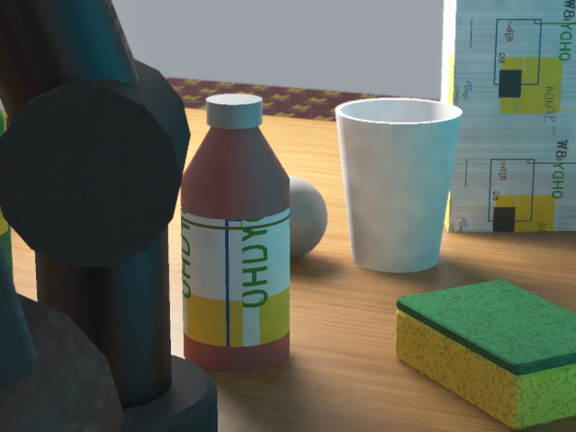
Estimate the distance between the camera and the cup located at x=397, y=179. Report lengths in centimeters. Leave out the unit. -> 90.3
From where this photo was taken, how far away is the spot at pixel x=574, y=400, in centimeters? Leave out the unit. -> 70.0
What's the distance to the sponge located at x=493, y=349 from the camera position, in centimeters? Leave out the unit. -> 69.7
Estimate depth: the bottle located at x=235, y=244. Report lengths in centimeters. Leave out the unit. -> 74.1
